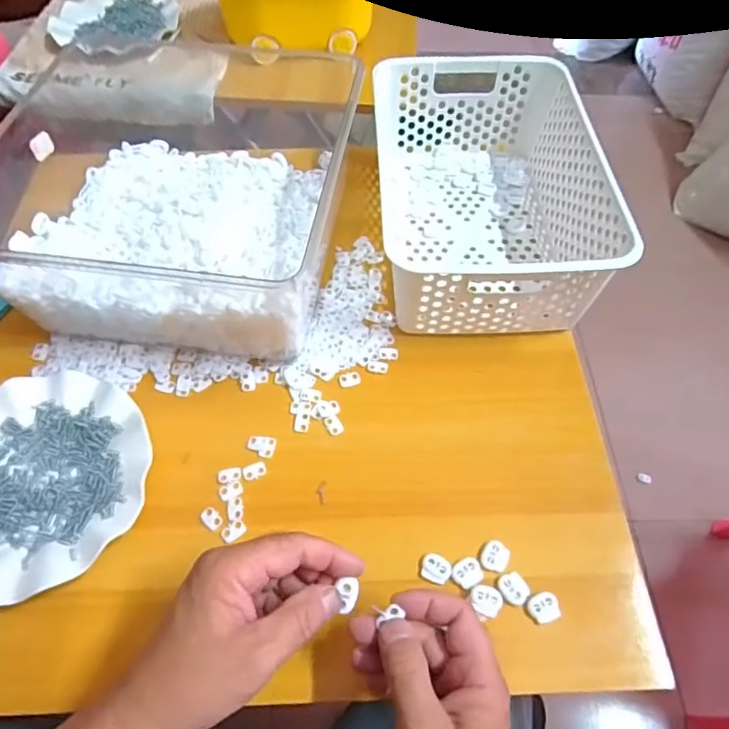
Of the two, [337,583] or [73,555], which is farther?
[73,555]

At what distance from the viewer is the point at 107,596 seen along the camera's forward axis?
0.392m

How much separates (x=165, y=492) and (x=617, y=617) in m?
0.361

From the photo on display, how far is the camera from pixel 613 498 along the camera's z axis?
429 mm

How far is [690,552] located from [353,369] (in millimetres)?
783

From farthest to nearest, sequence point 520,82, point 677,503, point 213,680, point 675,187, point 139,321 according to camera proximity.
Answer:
point 675,187
point 677,503
point 520,82
point 139,321
point 213,680

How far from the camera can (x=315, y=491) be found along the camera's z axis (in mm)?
437

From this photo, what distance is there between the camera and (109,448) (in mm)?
444

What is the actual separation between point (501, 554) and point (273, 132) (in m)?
0.827

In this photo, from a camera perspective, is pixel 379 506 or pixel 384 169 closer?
pixel 379 506

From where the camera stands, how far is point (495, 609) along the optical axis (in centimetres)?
37.9

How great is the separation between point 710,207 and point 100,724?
4.810 feet

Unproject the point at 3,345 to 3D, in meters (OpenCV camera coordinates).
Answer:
(-0.361, -0.019, 0.535)

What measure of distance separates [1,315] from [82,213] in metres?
0.129

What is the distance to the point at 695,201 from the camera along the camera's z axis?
1.282m

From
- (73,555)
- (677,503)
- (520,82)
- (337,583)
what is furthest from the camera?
(677,503)

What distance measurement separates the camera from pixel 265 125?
37.28 inches

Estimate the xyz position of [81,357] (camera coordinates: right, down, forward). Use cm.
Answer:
(-26.6, -0.7, 50.3)

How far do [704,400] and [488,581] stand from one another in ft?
2.345

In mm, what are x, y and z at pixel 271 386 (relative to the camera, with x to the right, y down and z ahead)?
(-85, 20, 488)

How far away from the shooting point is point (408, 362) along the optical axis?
0.497 meters

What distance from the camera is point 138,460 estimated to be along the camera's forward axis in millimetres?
430
